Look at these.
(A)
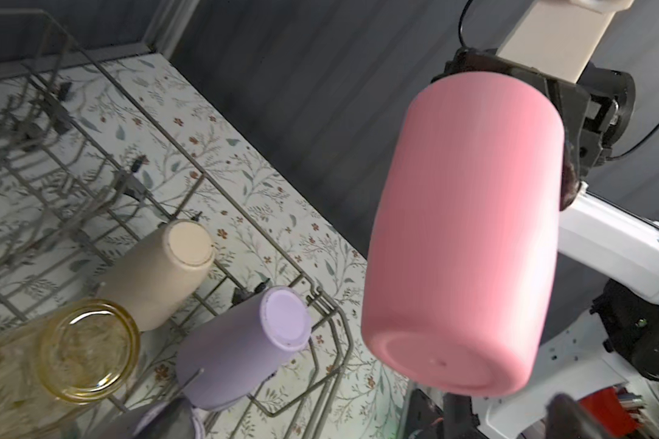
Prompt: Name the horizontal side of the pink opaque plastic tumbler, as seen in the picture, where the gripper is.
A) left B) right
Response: A

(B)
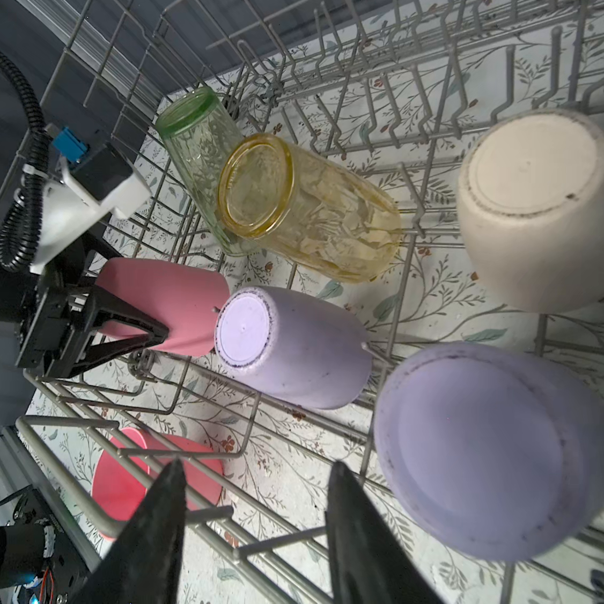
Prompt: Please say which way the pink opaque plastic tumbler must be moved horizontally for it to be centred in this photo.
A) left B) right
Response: B

